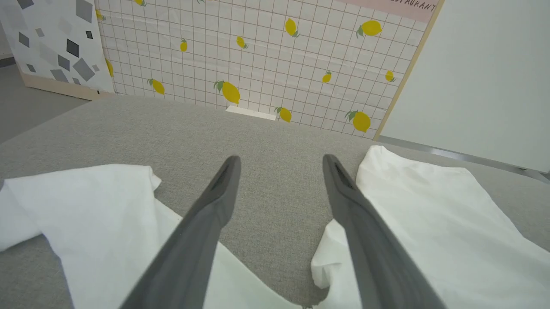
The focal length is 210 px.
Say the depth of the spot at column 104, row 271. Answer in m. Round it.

0.16 meters

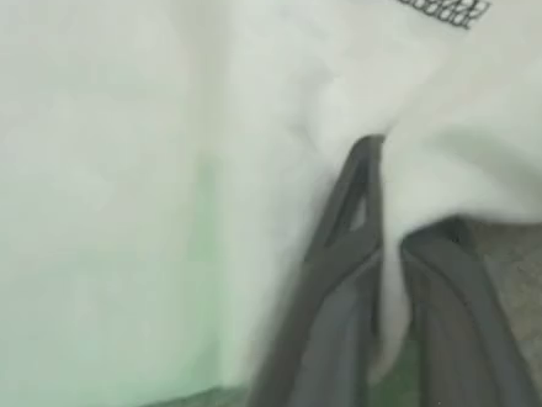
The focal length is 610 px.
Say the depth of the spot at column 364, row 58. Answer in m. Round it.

0.11 meters

